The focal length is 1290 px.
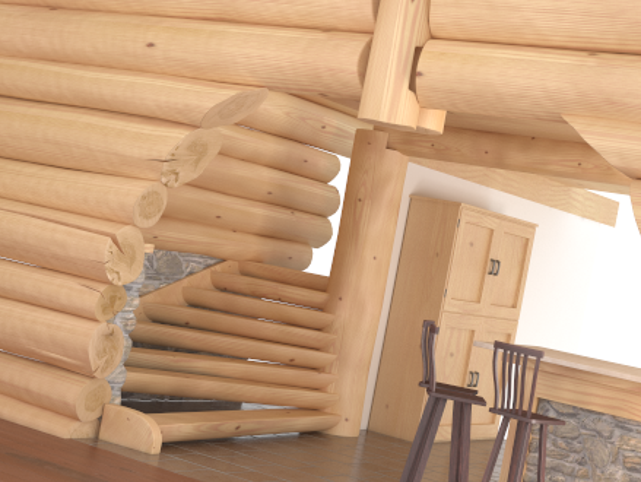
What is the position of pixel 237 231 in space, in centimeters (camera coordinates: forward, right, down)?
(1284, -82, -9)

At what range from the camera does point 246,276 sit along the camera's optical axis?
12.7 metres

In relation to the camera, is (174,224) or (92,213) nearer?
(92,213)

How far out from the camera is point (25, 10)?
409 inches

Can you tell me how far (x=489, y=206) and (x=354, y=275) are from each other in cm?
282

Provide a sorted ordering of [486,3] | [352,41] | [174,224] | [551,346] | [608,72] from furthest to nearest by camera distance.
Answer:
[551,346] > [174,224] > [352,41] > [486,3] > [608,72]

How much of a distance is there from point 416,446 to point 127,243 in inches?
105

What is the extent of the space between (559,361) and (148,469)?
298cm

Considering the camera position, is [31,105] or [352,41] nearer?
[352,41]

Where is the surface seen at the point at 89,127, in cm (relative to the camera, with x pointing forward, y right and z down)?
(991, -175, -86)

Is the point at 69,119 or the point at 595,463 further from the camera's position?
the point at 69,119

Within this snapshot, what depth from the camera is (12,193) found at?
10.4 metres

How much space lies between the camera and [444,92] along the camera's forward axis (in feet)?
26.9

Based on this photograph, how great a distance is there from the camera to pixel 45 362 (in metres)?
10.0

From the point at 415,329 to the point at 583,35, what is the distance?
556 centimetres

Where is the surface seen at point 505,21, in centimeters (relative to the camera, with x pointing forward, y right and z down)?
(799, 115, -136)

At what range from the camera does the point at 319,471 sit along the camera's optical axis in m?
10.1

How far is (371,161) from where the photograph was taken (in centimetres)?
1229

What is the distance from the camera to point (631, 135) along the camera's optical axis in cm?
746

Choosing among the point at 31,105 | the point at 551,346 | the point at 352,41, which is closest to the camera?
the point at 352,41

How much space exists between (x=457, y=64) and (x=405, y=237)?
5.03 metres

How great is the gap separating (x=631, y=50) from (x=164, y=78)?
11.6 feet

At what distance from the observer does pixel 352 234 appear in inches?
485
